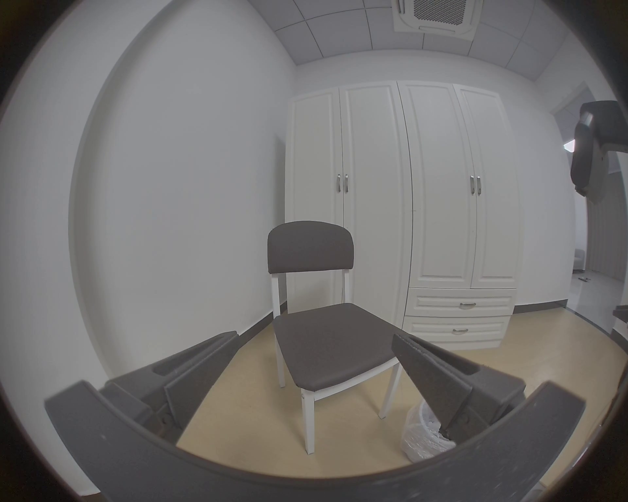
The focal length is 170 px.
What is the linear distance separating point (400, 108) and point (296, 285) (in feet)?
4.371

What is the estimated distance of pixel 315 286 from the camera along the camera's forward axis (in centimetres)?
109.9

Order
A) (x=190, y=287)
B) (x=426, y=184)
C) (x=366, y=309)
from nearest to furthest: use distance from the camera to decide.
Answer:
1. (x=190, y=287)
2. (x=426, y=184)
3. (x=366, y=309)

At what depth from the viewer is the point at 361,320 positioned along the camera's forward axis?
0.594 m

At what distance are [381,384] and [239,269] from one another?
1.055m

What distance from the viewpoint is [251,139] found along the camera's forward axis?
1.030 metres

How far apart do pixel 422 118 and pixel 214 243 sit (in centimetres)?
141.4

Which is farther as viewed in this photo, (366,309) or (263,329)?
(263,329)

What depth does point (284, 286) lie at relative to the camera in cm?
143.2

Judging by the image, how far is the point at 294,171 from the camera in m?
1.059

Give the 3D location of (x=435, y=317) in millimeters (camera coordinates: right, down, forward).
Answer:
(743, 401, 858)

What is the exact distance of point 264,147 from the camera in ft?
3.878

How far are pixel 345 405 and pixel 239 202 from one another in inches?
49.27

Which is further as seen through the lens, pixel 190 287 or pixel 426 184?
pixel 426 184

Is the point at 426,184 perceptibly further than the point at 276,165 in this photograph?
No

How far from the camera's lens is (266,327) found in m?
1.284

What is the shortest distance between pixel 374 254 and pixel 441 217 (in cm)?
44.2

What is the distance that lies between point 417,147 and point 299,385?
119.6cm

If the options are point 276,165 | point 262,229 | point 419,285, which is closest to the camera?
point 419,285

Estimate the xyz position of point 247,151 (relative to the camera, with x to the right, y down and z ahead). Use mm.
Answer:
(-453, -687, 1018)

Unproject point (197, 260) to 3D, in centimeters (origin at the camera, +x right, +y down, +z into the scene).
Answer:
(-57.7, 4.2, 73.9)

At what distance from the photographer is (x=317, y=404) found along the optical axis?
0.608m

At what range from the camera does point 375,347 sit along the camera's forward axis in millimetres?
429
